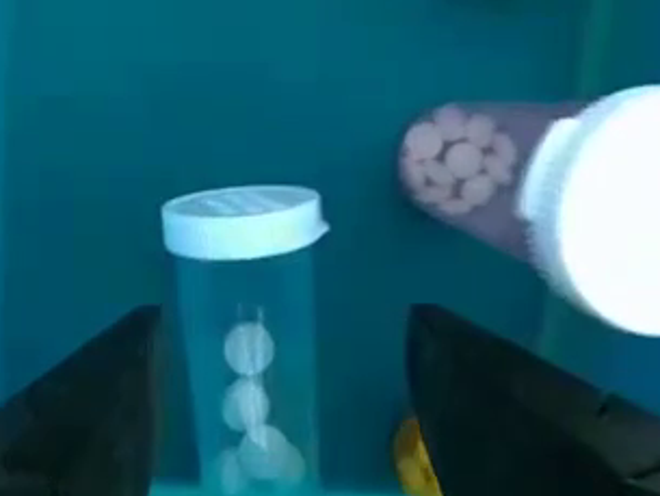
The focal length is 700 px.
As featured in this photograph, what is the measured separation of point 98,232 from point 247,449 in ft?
0.157

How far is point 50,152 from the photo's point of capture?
122 mm

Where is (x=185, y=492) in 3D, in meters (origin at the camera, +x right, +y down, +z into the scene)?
(-0.029, 0.049, 0.139)

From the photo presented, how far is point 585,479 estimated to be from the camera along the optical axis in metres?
0.068

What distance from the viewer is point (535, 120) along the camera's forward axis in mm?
89

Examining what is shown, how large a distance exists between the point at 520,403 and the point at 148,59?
0.086m

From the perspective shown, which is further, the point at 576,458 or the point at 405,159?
the point at 405,159

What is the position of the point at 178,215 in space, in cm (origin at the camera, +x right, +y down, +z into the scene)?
(-2.3, -0.5, 10.5)

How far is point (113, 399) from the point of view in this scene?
72mm

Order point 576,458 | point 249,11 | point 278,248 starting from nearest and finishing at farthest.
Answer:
point 576,458
point 278,248
point 249,11

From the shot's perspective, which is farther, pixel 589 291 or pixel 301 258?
pixel 301 258

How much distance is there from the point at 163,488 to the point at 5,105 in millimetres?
81

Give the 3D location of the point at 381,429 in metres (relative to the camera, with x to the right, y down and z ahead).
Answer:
(0.010, 0.036, 0.145)

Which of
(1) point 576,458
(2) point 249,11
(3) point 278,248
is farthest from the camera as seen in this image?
(2) point 249,11

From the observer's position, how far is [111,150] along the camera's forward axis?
12.5cm

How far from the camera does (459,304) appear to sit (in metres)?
0.143

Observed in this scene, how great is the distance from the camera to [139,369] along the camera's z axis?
0.084 m

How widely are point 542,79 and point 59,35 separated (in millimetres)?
90

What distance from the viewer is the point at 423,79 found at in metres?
0.134

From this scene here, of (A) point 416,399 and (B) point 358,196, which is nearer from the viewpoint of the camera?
(A) point 416,399

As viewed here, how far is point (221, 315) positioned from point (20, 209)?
0.045 metres

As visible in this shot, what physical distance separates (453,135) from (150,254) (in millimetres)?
59

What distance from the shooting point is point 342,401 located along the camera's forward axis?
0.143 meters
